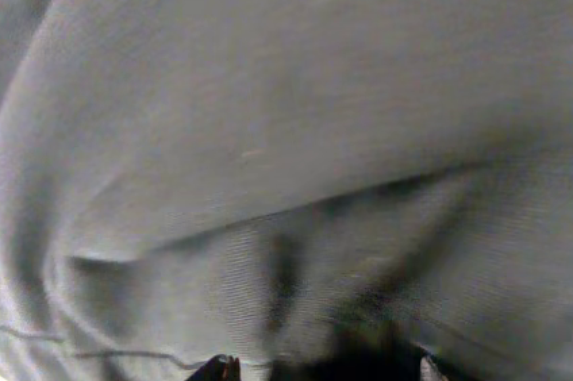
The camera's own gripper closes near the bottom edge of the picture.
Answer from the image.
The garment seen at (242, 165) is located 0.054 metres from the end effector's fingertips.
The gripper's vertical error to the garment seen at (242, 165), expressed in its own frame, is 0.037 metres up.
